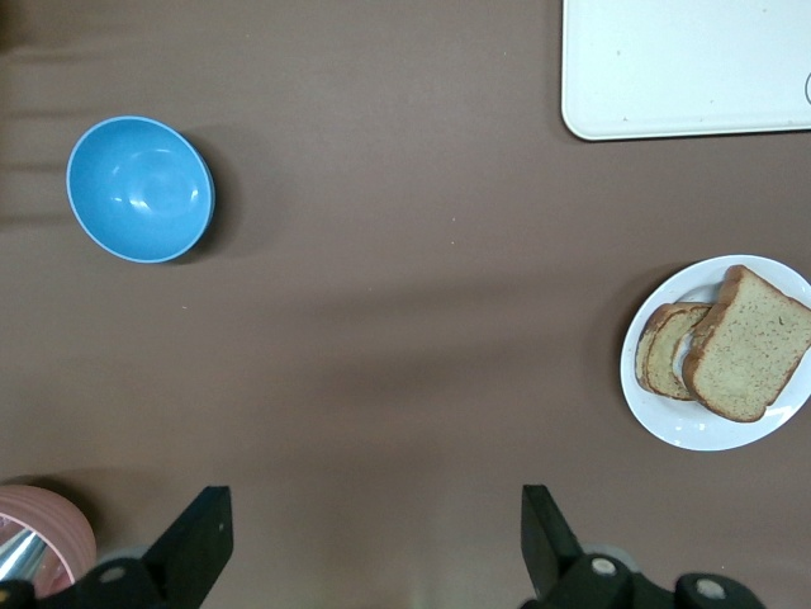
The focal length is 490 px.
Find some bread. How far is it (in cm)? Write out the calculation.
Location: (753, 336)
Opposite edges: (707, 406), (779, 290)
Apparent size = sqrt((779 - 707)**2 + (406 - 290)**2) = 137 px
Actual size ~ 13.9 cm
Distance from the camera = focal length * actual size / apparent size = 490 * 13.9 / 137 = 49.7 cm
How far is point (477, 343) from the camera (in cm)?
55.1
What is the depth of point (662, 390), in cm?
53.3
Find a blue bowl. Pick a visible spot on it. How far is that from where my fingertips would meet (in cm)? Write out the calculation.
Where the fingertips would meet: pixel (378, 495), depth ~ 16.4 cm
Blue bowl: pixel (140, 183), depth ~ 49.6 cm
Forward = object depth - fingertip depth = 49.6 - 16.4 = 33.2 cm
Right of the fingertips ~ -26.4 cm
Down from the fingertips ~ -19.1 cm
Straight-line distance = sqrt(forward**2 + right**2 + down**2) = sqrt(33.2**2 + (-26.4)**2 + (-19.1)**2) = 46.5 cm
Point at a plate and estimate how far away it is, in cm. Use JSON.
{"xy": [688, 425], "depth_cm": 55.8}
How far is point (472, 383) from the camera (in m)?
0.563
